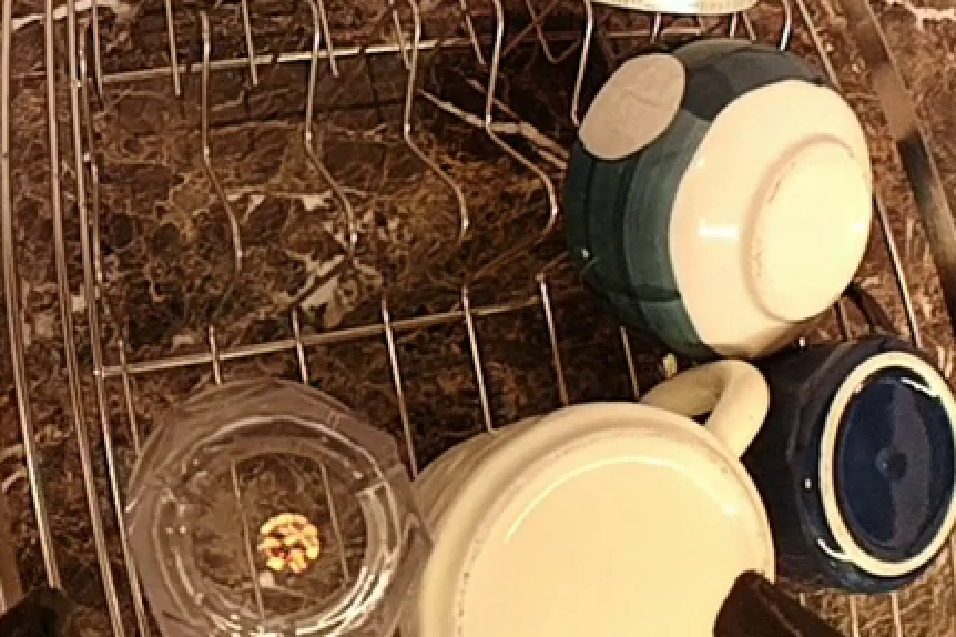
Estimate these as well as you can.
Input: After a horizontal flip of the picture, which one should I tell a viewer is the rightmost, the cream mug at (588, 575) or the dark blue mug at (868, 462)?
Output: the cream mug
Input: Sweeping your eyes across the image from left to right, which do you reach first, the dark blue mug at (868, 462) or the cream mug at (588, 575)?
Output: the cream mug
